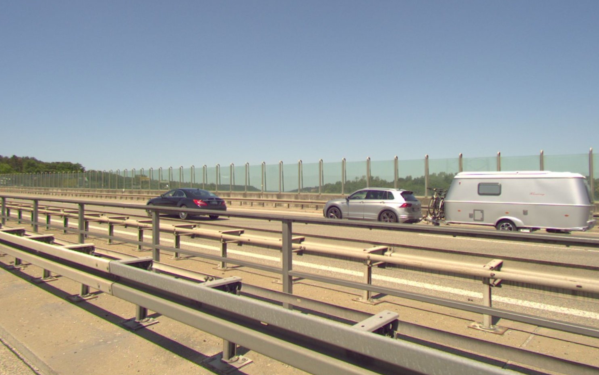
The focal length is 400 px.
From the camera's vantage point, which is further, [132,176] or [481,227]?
[132,176]

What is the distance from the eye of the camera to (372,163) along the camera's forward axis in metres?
26.6

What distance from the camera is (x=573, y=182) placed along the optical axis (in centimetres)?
1249

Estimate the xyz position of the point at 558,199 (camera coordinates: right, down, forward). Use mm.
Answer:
(8024, 350, 12680)

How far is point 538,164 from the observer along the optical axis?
20.6 metres

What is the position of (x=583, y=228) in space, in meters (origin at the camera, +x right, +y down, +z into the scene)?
(8.52, 1.18, 12.30)

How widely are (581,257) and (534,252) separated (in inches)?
37.2

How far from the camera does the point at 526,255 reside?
384 inches

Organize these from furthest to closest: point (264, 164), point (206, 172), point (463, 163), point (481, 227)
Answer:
point (206, 172), point (264, 164), point (463, 163), point (481, 227)

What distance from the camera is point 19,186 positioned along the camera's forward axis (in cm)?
7536

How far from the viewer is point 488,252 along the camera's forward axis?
1023 centimetres

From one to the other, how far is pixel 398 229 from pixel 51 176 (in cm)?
6639

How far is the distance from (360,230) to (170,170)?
30.7m

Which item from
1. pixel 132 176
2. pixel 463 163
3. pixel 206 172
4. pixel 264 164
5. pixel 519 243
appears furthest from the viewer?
pixel 132 176

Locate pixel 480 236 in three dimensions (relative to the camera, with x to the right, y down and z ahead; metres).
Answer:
(6.27, 1.65, 14.16)

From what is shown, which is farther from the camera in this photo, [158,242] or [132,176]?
[132,176]

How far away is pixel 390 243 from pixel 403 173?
14.8 meters

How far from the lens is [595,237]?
12121 millimetres

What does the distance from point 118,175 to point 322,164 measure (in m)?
31.9

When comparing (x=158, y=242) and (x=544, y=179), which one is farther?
(x=544, y=179)

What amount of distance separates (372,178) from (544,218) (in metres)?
14.0

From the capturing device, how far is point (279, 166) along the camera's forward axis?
3219 centimetres

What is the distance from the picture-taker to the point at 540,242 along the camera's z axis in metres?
12.8
